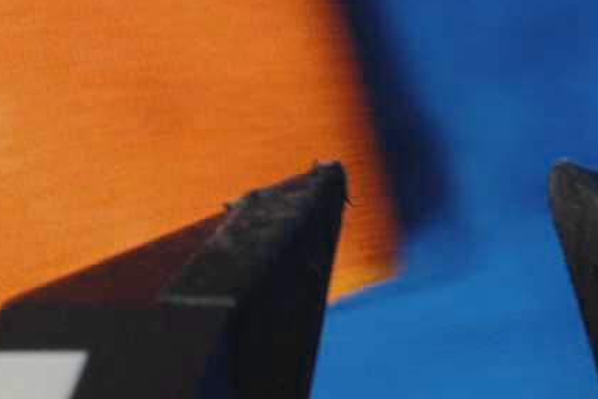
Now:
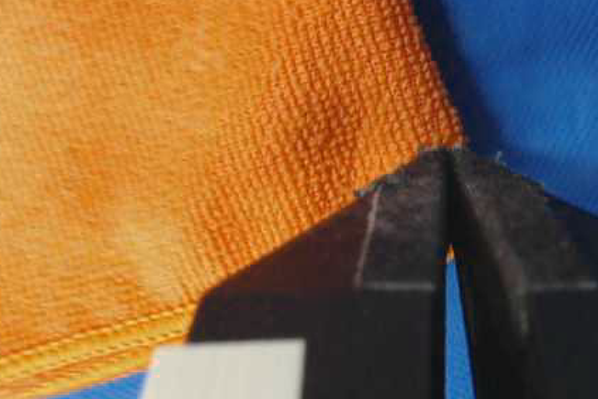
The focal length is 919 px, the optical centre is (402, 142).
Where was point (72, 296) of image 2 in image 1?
hidden
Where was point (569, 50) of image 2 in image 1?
[502, 82]
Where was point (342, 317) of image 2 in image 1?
on the gripper
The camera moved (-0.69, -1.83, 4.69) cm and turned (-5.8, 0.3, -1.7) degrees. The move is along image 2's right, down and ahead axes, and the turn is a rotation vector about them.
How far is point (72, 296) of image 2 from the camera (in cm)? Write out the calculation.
In image 1: hidden, so can't triangulate
Depth ≈ 17.2 cm
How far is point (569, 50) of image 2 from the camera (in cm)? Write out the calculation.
In image 1: (502, 82)
Lens distortion: small
With the camera's turn undone = (502, 82) rotated by (5.8, -0.3, 1.7) degrees = (501, -9)
Parallax in x = 501 - 569 = -68 px
Pixels from centre = 501 - 402 = 99 px
Depth = (focal length × move right - pixels from centre × move ahead) / parallax = (919 × (-0.69) - 99 × 4.69) / (-68) = (-634.11 - 464.31) / (-68) = -1098.42 / (-68) = 16.2 cm
